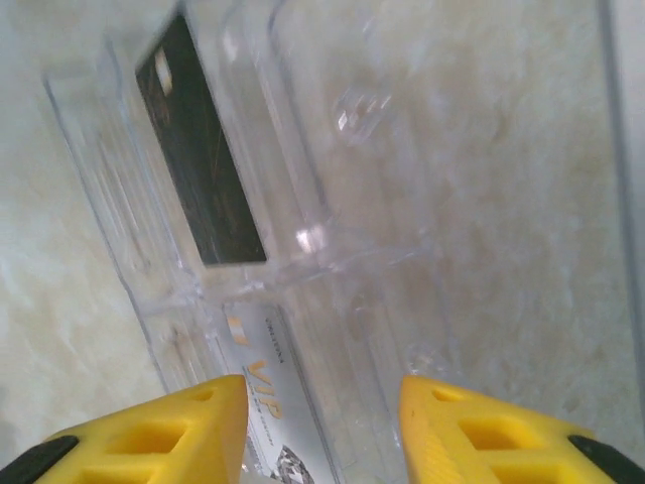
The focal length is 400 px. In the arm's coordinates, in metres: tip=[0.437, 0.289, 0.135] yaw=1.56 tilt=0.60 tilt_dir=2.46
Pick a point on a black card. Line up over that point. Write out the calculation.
Black card: pixel (203, 171)
Spot straight below the gripper: (269, 348)
Error right in the picture ≈ -0.022 m
Error up in the picture ≈ 0.062 m
Picture right, in the arm's axes = (cos(yaw), sin(yaw)) = (cos(1.56), sin(1.56)) = (0.011, 1.000)
Picture up, in the arm's axes = (-sin(yaw), cos(yaw)) = (-1.000, 0.011)
Move = error right × picture right + error up × picture up = -0.022 × (0.011, 1.000) + 0.062 × (-1.000, 0.011) = (-0.062, -0.021) m
Goal = tip + move = (0.437, 0.289) + (-0.062, -0.021) = (0.375, 0.268) m
Distance to move = √((-0.062)² + (-0.021)²) = 0.065 m
Lined up before moving (within 0.02 m)? 0.065 ≥ 0.02, so no
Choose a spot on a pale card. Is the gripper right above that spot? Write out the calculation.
Pale card: pixel (267, 404)
Spot straight below the gripper: (269, 348)
Error right in the picture ≈ 0.002 m
Error up in the picture ≈ -0.025 m
Picture right, in the arm's axes = (cos(yaw), sin(yaw)) = (cos(1.56), sin(1.56)) = (0.011, 1.000)
Picture up, in the arm's axes = (-sin(yaw), cos(yaw)) = (-1.000, 0.011)
Move = error right × picture right + error up × picture up = 0.002 × (0.011, 1.000) + (-0.025) × (-1.000, 0.011) = (0.025, 0.002) m
Goal = tip + move = (0.437, 0.289) + (0.025, 0.002) = (0.462, 0.291) m
Distance to move = √(0.025² + 0.002²) = 0.025 m
Lined up (within 0.02 m)? 0.025 ≥ 0.02, so no
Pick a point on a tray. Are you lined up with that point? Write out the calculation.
Tray: pixel (303, 202)
Spot straight below the gripper: (269, 348)
Error right in the picture ≈ 0.038 m
Error up in the picture ≈ 0.060 m
Picture right, in the arm's axes = (cos(yaw), sin(yaw)) = (cos(1.56), sin(1.56)) = (0.011, 1.000)
Picture up, in the arm's axes = (-sin(yaw), cos(yaw)) = (-1.000, 0.011)
Move = error right × picture right + error up × picture up = 0.038 × (0.011, 1.000) + 0.060 × (-1.000, 0.011) = (-0.060, 0.039) m
Goal = tip + move = (0.437, 0.289) + (-0.060, 0.039) = (0.377, 0.328) m
Distance to move = √((-0.060)² + 0.039²) = 0.072 m
Lined up (within 0.02 m)? 0.072 ≥ 0.02, so no
